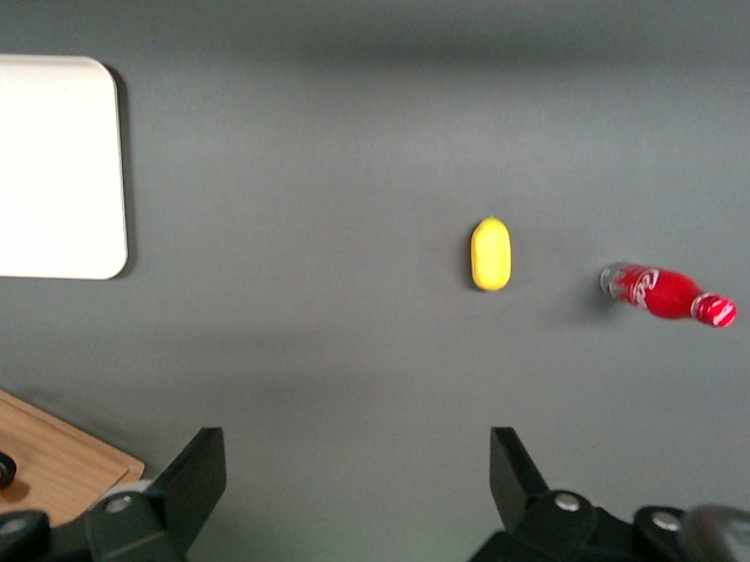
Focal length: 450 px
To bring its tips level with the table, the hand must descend seventeen inches.
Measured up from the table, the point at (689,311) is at six inches.
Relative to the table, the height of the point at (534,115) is zero inches.
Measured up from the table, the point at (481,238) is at two inches.
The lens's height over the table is twenty-three inches.
